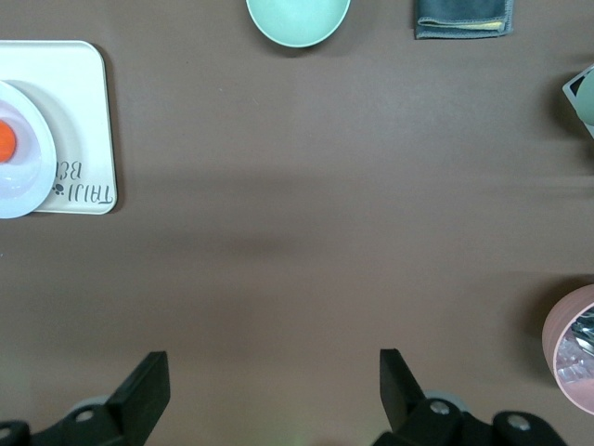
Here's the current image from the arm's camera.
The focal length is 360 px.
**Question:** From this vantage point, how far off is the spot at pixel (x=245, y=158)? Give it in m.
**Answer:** Approx. 0.557m.

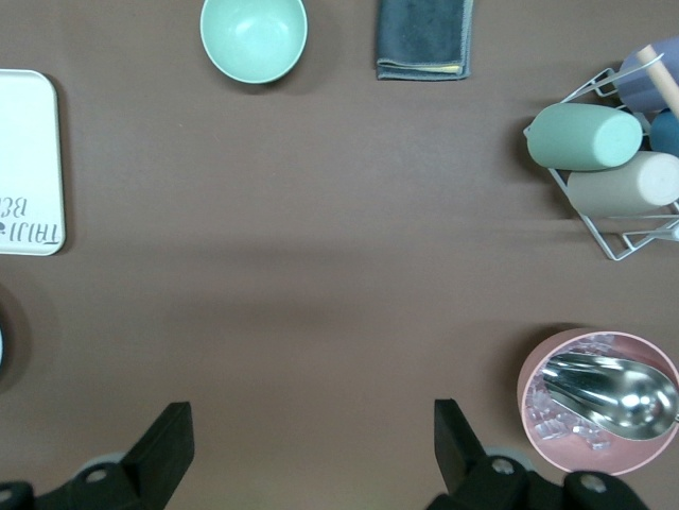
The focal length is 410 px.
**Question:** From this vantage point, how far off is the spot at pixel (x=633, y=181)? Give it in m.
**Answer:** Approx. 0.415m.

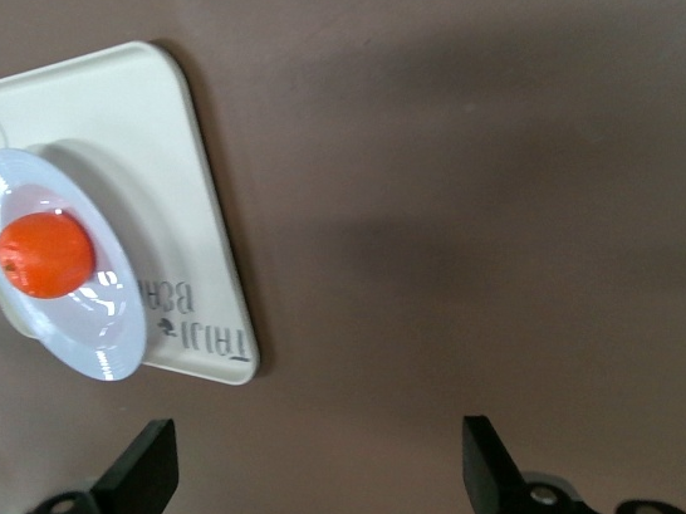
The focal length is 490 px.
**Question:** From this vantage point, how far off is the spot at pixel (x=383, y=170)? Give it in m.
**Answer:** Approx. 0.273m.

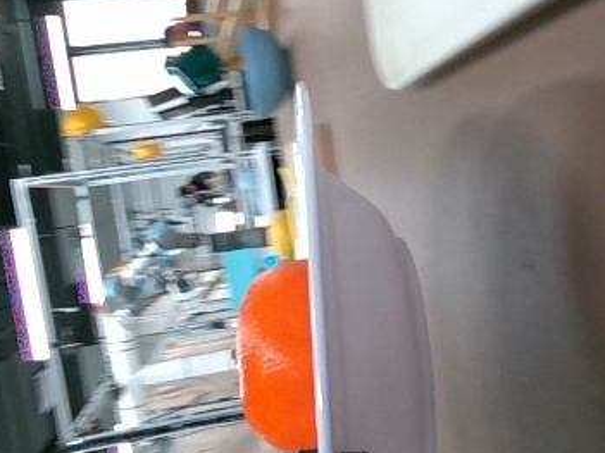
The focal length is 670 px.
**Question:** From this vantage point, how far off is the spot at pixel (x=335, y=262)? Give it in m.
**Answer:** Approx. 0.172m.

